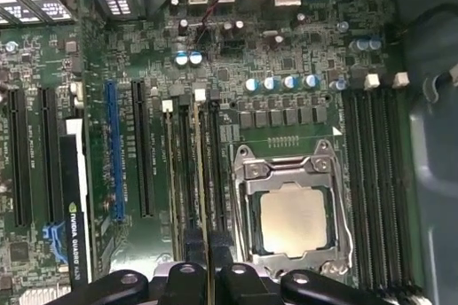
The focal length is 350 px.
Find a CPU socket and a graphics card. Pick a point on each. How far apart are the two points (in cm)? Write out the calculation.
CPU socket: pixel (290, 217), depth ~ 23.2 cm
Graphics card: pixel (75, 194), depth ~ 16.6 cm
Gap across the image ~ 12.6 cm
Depth gap = 23.2 - 16.6 = 6.6 cm
Total distance = sqrt(gap across the image**2 + depth gap**2) = sqrt(12.6**2 + 6.6**2) = 14.2 cm
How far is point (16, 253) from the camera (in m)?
0.230
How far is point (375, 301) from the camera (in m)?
0.098
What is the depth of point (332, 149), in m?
0.240
